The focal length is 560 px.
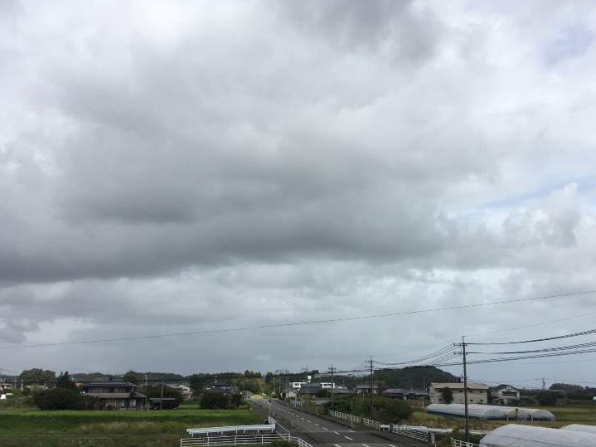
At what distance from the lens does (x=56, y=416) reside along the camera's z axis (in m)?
71.2

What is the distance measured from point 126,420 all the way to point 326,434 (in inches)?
1073

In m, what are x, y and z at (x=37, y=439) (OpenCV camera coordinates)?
(-25.47, 21.29, 55.04)

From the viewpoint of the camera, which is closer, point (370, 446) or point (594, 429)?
point (594, 429)

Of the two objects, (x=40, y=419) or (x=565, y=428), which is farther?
(x=40, y=419)

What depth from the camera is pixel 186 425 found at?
66.2 meters

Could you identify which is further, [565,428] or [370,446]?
[370,446]

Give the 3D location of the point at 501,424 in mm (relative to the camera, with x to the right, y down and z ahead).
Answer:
(26653, 26400, 71672)

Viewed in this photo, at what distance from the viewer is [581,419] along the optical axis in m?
72.1

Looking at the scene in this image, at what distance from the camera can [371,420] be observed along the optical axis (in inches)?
2859

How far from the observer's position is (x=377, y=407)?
2885 inches

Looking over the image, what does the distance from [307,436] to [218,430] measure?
10.4 meters

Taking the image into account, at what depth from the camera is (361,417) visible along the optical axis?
78301 millimetres

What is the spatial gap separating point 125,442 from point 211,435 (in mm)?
8023

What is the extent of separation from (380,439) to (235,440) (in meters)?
14.5

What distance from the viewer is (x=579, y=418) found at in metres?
74.4

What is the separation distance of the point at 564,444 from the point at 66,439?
44.9m

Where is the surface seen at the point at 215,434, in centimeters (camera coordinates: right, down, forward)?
(-810, 2102, 5505)

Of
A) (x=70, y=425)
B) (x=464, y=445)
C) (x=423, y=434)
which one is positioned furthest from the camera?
(x=70, y=425)

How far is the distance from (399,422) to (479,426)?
1026 cm

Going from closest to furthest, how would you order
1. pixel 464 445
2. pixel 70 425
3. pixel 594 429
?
pixel 594 429, pixel 464 445, pixel 70 425

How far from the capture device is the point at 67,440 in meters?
53.3

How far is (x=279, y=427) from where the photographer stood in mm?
61735
